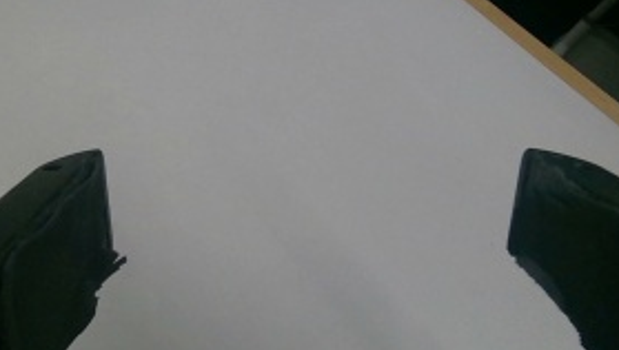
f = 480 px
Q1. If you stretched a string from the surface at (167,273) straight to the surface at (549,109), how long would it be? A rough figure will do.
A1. 29 cm.

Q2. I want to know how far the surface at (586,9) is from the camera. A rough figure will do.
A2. 144 cm.

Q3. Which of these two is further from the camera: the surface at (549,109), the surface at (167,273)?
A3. The surface at (549,109).

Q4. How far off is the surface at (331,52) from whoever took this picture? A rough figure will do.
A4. 28 cm.

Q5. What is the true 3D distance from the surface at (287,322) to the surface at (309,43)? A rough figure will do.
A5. 17 cm.

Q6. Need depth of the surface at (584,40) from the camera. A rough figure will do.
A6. 150 cm.

